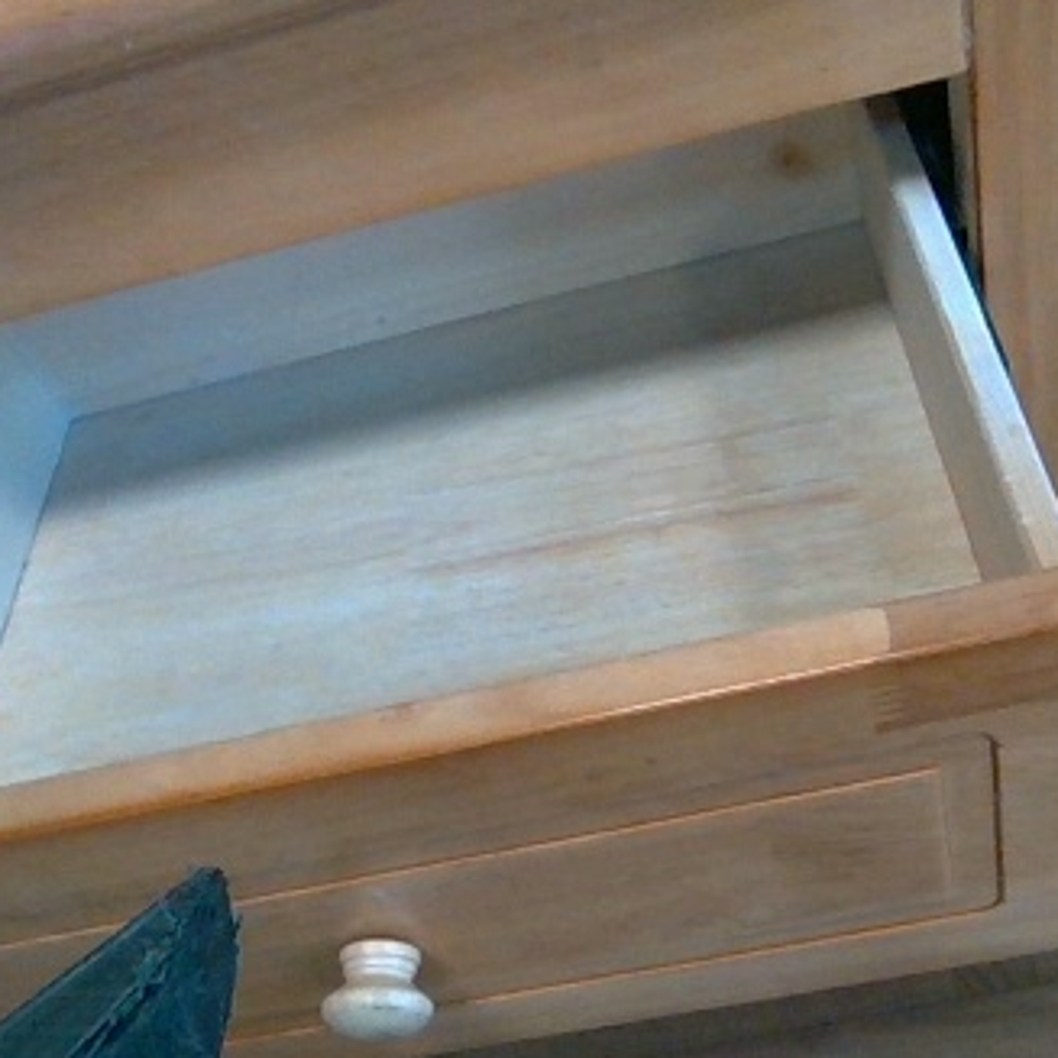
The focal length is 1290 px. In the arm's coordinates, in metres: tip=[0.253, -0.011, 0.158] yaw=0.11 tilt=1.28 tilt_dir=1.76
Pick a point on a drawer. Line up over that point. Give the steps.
Drawer: at (473, 519)
Where the gripper would land: below the picture
Gap right in the picture ≈ -0.115 m
Gap up in the picture ≈ 0.264 m
Picture right, in the arm's axes = (cos(yaw), sin(yaw)) = (cos(0.11), sin(0.11)) = (0.994, 0.110)
Picture up, in the arm's axes = (-sin(yaw), cos(yaw)) = (-0.110, 0.994)
Move = gap right * picture right + gap up * picture up = -0.115 * (0.994, 0.110) + 0.264 * (-0.110, 0.994) = (-0.143, 0.250) m
Target = tip + move = (0.253, -0.011) + (-0.143, 0.250) = (0.110, 0.239) m
Length of the move = sqrt((-0.143)^2 + 0.250^2) = 0.288 m
Lined up already (within 0.02 m)? 0.288 >= 0.02, so no
